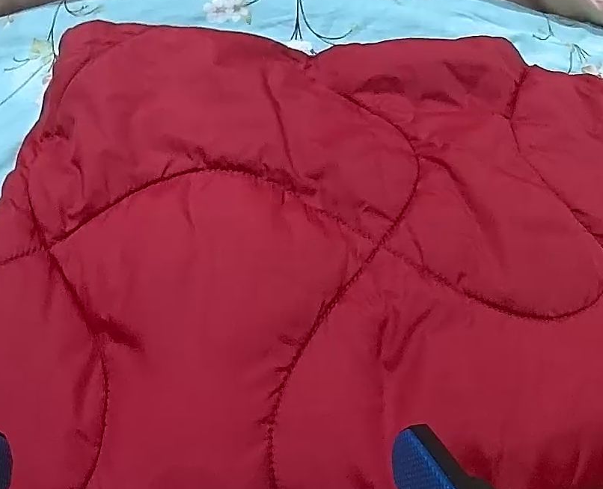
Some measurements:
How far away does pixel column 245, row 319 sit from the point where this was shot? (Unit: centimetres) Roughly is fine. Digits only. 16
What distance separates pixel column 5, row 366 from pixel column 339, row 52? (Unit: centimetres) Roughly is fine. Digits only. 24
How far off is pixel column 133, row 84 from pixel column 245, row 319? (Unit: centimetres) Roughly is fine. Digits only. 14
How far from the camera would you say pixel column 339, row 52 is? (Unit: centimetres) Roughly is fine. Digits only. 26
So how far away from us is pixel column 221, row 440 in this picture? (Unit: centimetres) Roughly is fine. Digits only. 14
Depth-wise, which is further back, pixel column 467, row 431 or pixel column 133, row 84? pixel column 133, row 84
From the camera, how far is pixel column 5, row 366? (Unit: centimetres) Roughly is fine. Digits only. 14
